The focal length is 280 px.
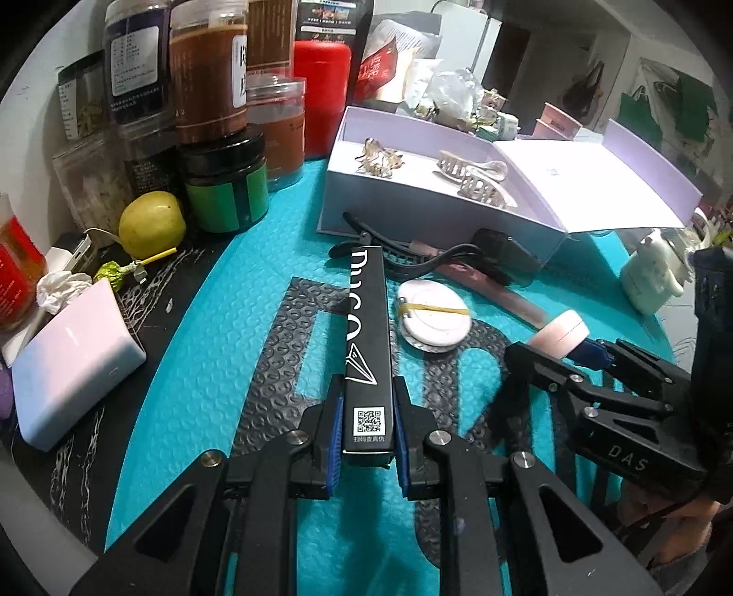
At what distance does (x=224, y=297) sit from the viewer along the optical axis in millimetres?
171

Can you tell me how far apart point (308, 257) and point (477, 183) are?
0.731ft

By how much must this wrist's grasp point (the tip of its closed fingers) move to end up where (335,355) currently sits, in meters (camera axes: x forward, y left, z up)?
(0.030, 0.017, 0.009)

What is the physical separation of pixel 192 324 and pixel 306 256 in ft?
0.316

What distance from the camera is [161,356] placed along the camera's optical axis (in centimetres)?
13.9

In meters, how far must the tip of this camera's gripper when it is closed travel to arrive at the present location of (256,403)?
0.058

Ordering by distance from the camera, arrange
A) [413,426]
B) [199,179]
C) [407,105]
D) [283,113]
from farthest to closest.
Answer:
[407,105] → [283,113] → [199,179] → [413,426]

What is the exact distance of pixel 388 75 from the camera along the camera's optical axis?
325 millimetres

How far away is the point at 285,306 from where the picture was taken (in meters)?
0.175

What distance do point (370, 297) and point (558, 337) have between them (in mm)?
106

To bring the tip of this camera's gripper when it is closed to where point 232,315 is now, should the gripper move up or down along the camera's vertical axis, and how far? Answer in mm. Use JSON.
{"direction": "up", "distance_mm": 31}

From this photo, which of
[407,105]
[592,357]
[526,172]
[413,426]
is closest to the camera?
[413,426]

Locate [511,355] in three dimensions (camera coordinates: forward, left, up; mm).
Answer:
(142, -83, -25)

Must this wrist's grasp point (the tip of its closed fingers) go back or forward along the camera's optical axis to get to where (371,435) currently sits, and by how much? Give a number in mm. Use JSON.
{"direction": "back", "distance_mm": 39}

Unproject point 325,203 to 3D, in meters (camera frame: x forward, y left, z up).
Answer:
(0.201, 0.030, 0.081)

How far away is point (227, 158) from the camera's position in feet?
0.530

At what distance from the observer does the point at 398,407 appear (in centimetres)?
9.8

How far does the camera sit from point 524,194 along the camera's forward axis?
0.884 ft

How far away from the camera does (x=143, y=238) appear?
151mm

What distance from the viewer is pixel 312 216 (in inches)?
9.26

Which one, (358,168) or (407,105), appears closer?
(358,168)

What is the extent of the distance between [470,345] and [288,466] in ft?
0.492

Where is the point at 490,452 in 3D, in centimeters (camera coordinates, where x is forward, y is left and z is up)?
(13.9, -7.4, -8.4)

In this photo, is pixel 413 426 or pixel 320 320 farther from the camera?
pixel 320 320

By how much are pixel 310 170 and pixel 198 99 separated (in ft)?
0.562

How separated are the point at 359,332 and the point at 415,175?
0.270 meters

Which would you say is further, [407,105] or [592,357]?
[407,105]
